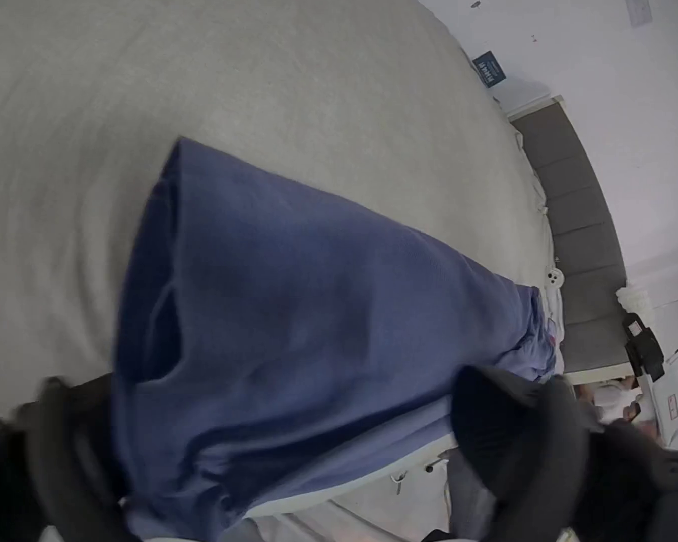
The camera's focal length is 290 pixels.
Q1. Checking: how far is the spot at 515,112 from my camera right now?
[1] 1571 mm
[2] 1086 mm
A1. [2]

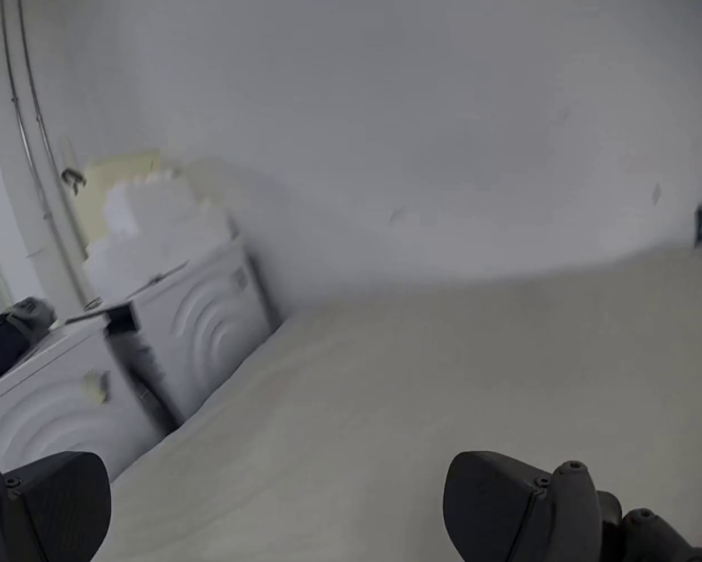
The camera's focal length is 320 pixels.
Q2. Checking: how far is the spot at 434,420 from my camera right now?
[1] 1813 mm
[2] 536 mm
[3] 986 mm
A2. [2]

